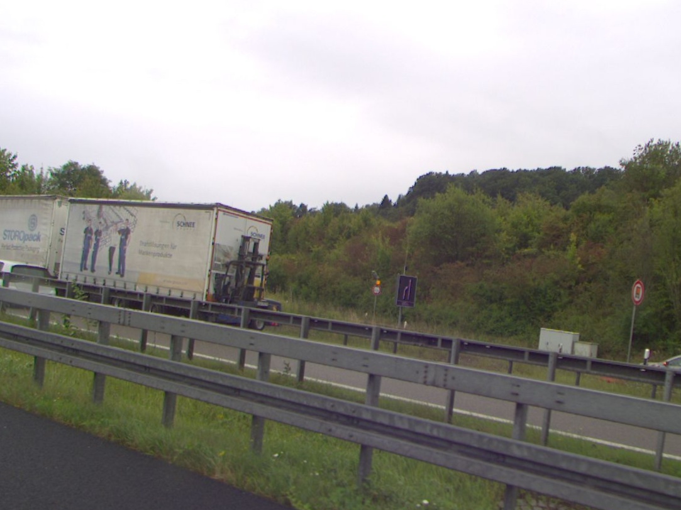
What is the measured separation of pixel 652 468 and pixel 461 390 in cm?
354

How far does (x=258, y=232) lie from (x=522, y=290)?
26009mm

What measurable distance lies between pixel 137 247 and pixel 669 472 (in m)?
18.9

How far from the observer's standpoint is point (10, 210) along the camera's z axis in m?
27.5

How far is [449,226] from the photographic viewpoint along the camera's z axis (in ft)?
185

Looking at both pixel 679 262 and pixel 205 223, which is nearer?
pixel 205 223

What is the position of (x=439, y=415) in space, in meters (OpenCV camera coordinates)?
(1.37, 2.13, 8.31)

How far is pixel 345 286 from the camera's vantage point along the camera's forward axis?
209ft

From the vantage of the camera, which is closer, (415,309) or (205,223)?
(205,223)

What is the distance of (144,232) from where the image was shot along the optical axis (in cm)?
2189

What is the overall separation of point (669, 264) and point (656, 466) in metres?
31.0

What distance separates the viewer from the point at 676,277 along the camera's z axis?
1281 inches

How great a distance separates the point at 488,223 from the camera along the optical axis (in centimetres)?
5596

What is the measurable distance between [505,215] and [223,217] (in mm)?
45705

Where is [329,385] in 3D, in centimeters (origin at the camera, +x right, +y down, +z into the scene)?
(-16, 196, 955)

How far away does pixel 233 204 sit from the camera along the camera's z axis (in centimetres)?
1962

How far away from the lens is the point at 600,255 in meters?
41.0

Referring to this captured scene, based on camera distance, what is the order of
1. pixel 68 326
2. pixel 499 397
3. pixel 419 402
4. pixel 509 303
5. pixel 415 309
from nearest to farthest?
pixel 499 397, pixel 419 402, pixel 68 326, pixel 509 303, pixel 415 309

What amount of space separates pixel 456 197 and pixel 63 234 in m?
39.0

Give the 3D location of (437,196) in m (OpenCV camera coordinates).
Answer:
(9.26, -5.24, 58.96)

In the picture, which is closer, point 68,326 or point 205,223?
point 68,326

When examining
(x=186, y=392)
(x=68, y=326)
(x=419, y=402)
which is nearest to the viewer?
(x=186, y=392)

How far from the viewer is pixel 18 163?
73718 mm
